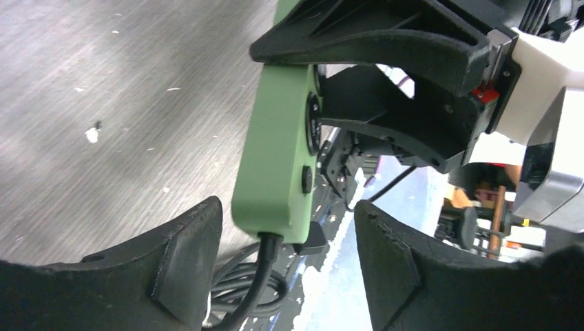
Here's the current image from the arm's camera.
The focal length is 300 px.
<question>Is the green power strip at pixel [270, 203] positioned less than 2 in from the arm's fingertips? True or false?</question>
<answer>true</answer>
